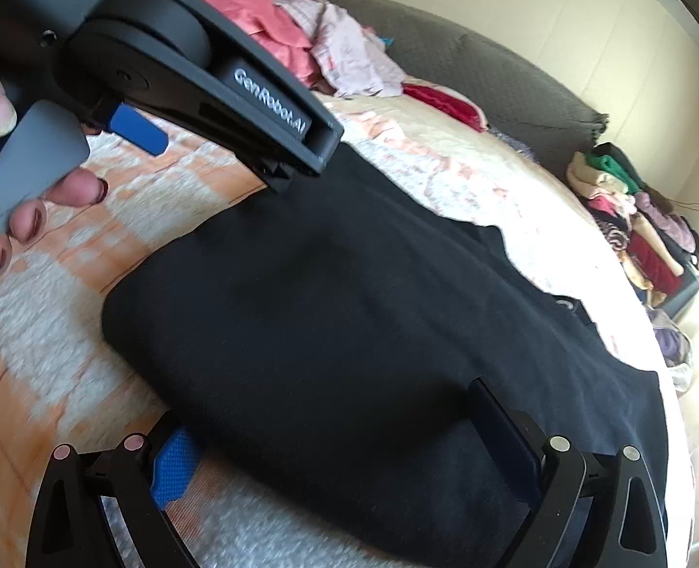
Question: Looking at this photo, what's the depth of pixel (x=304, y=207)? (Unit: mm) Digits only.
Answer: 148

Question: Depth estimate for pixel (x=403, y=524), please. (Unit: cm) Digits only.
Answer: 7.1

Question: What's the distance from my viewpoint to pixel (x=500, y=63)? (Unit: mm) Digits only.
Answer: 1275

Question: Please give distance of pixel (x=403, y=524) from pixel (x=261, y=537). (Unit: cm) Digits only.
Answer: 4.7

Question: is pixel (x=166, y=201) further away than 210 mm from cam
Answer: no

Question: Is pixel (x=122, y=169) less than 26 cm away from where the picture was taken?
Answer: yes

